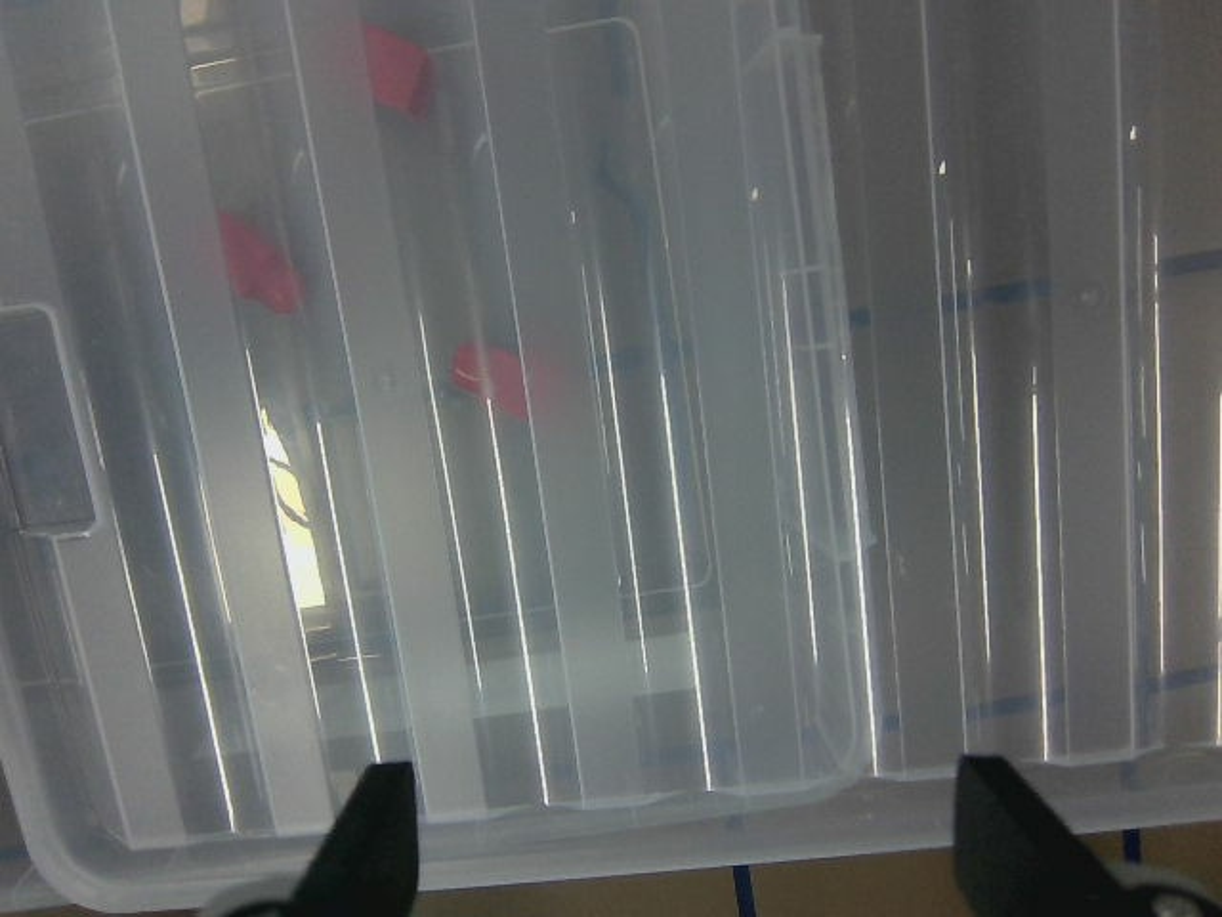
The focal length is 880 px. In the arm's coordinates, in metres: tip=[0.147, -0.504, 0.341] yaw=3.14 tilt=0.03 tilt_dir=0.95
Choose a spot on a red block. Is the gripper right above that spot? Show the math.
Red block: pixel (409, 94)
Going straight down, the gripper lands at: (650, 490)
Gap right in the image ≈ -0.105 m
Gap up in the image ≈ 0.191 m
Image right, in the arm's axes = (cos(yaw), sin(yaw)) = (cos(3.14), sin(3.14)) = (-1.000, 0.002)
Image up, in the arm's axes = (-sin(yaw), cos(yaw)) = (-0.002, -1.000)
Move = gap right × image right + gap up × image up = -0.105 × (-1.000, 0.002) + 0.191 × (-0.002, -1.000) = (0.105, -0.191) m
Goal = tip + move = (0.147, -0.504) + (0.105, -0.191) = (0.252, -0.695) m
Length of the move = √(0.105² + (-0.191)²) = 0.218 m
Lined up (within 0.02 m)? 0.218 ≥ 0.02, so no
